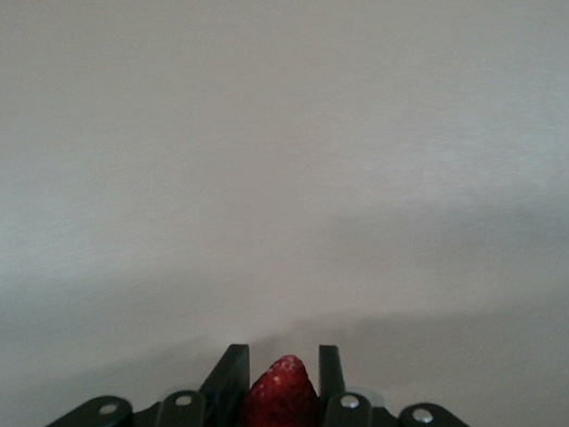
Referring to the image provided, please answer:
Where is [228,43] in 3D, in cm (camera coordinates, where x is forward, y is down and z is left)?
(21.5, -8.5, 2.8)

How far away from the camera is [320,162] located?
0.21 m

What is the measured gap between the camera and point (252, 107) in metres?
0.21

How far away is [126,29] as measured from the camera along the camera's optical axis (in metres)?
0.21

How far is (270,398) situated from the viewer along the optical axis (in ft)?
0.46

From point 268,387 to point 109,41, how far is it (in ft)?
0.59

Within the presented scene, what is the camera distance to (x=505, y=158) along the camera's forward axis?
0.21 meters

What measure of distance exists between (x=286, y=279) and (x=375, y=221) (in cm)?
5.4

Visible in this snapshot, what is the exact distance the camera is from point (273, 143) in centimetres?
21.2

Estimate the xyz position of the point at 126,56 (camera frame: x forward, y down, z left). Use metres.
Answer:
(0.214, -0.078, 0.078)

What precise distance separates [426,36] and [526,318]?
156mm

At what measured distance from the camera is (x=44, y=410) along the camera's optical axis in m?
0.20

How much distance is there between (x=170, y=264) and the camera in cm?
20.9

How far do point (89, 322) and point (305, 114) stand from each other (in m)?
0.15

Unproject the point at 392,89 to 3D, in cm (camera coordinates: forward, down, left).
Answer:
(21.4, -6.4, -5.5)

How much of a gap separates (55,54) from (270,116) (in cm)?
11.0

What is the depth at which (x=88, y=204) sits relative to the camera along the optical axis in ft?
0.69

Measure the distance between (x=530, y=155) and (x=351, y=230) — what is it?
0.10 meters
